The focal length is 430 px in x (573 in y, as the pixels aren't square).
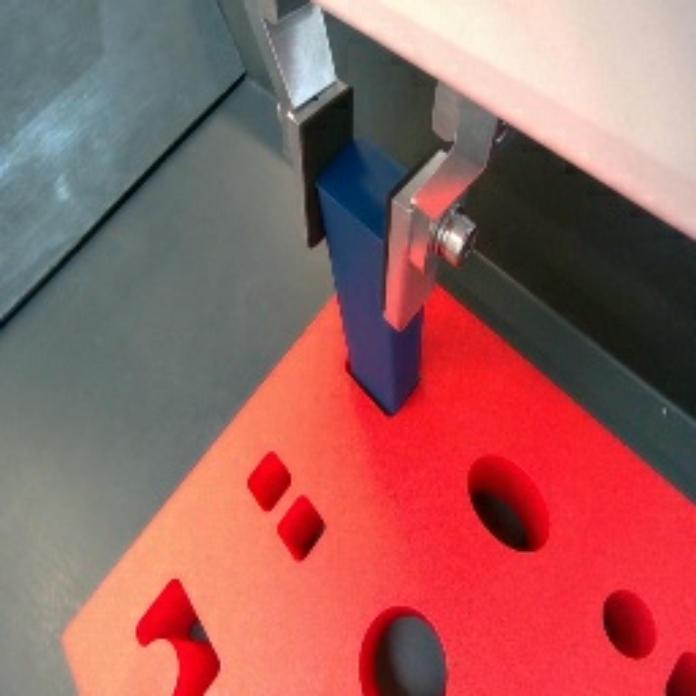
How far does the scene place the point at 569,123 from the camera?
0.066 meters

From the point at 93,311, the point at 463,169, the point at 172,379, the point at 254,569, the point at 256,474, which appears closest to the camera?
the point at 463,169

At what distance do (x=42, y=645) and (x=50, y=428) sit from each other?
113 mm

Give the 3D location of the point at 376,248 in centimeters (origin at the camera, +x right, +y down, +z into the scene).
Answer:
(1.1, -2.2, 12.8)

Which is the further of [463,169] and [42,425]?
[42,425]

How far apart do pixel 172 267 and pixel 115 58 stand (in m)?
0.164

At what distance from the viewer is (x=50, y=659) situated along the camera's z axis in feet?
0.820

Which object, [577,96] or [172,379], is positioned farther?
[172,379]

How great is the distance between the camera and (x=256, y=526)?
203mm

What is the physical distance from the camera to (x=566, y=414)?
0.632 feet

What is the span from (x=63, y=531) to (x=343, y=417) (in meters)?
0.206

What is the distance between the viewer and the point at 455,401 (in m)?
0.205

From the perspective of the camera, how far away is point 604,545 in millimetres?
170

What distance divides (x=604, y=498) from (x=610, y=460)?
1.3 cm

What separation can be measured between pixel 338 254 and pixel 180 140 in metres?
0.317

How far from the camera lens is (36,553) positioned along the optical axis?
0.277 meters

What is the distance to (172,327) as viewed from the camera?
32.1cm

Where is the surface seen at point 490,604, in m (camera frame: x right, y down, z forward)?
(0.061, 0.078, 0.171)

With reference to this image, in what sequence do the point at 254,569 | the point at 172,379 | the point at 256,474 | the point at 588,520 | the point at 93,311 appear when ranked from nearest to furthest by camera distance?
1. the point at 588,520
2. the point at 254,569
3. the point at 256,474
4. the point at 172,379
5. the point at 93,311

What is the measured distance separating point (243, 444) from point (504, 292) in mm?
180

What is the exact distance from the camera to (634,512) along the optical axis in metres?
0.173

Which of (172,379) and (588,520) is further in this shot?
(172,379)

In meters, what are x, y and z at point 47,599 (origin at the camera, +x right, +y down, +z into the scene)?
(-0.184, 0.119, 0.264)
